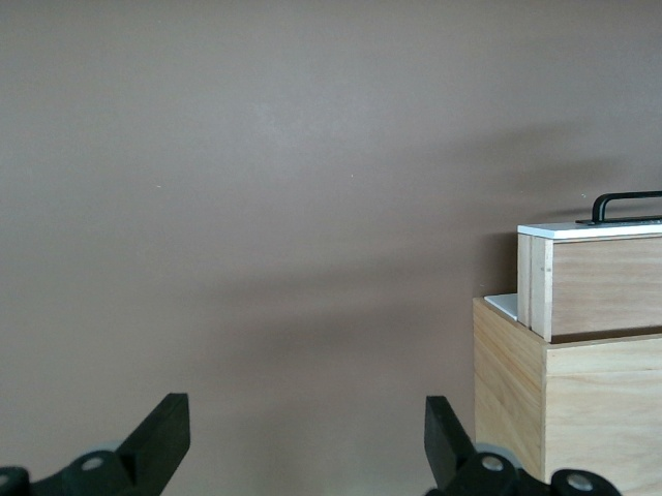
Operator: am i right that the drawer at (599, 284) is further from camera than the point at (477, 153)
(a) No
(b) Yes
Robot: a
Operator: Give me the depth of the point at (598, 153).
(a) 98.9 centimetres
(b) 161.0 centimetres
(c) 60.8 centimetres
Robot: c
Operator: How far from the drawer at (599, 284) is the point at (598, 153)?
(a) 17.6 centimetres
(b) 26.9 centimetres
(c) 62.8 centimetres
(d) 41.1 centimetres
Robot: b
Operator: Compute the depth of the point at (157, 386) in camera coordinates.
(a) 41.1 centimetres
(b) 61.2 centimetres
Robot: b
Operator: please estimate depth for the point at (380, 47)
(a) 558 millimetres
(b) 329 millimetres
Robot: a
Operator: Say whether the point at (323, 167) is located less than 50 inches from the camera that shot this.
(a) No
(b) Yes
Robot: b
